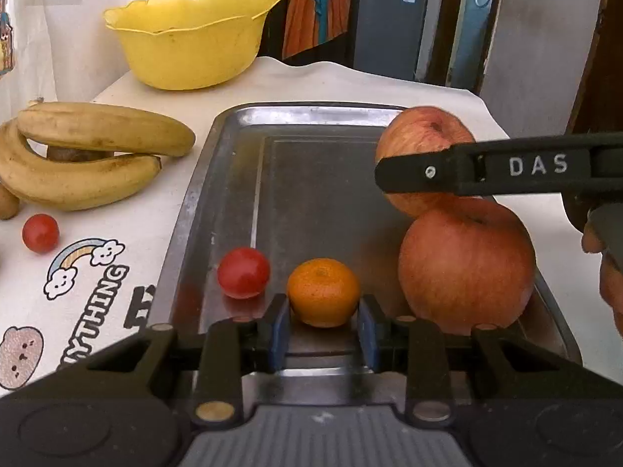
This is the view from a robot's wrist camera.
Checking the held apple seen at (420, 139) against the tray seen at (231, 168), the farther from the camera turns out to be the tray.
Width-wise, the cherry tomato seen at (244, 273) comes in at 25 mm.
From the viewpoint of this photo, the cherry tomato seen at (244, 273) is 168 mm away.
